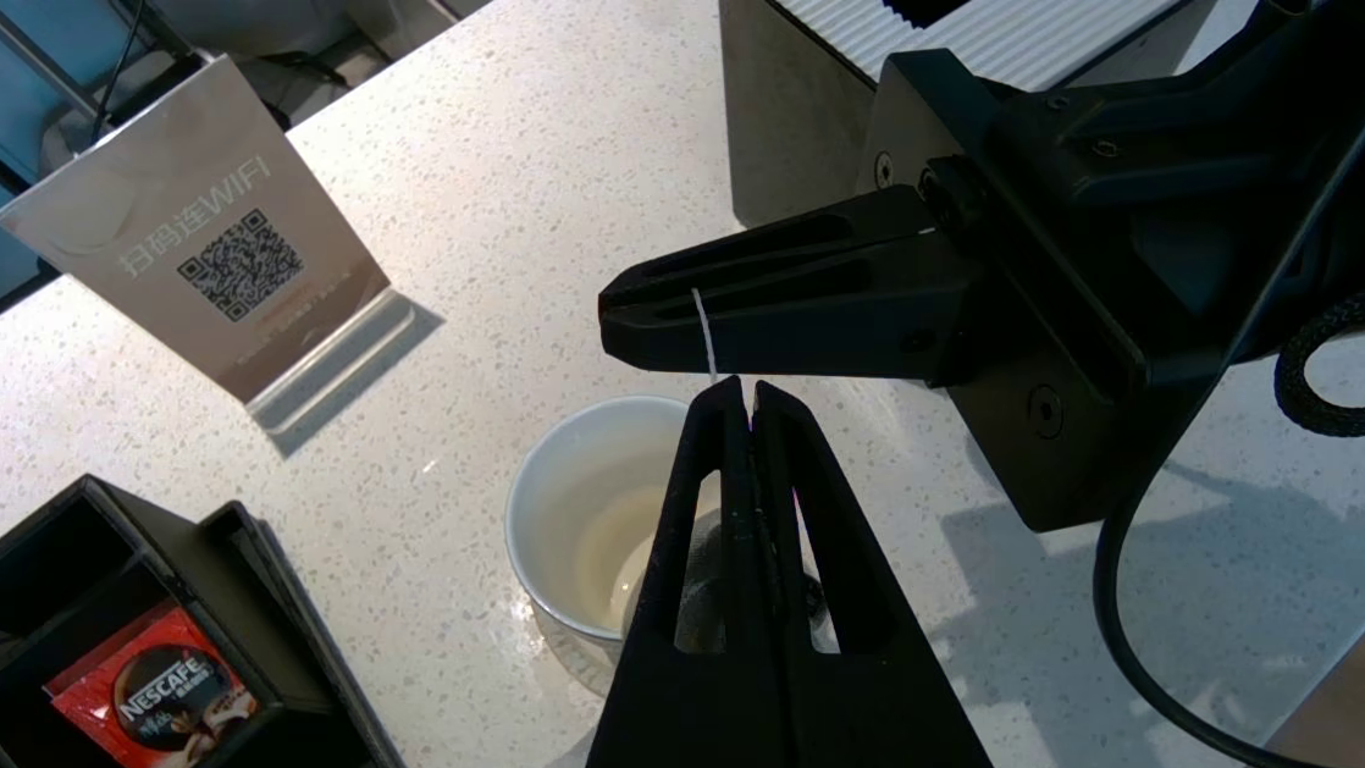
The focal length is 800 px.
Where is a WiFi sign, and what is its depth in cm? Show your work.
Pixel: (216, 270)
Edge pixels: (130, 318), (320, 182)
Span in pixels = √((320 - 130)² + (318 - 182)²) = 234 px
Actual span ≈ 9.8 cm
Distance = focal length · actual span / span in pixels = 800 · 9.8 / 234 = 33.5 cm
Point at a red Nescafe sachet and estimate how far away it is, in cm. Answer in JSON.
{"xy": [159, 702], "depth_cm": 31.3}
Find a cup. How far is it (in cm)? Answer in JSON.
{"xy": [580, 536], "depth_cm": 32.2}
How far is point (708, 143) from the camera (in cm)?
46.4
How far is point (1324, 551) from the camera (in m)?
0.355
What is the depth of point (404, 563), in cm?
37.9
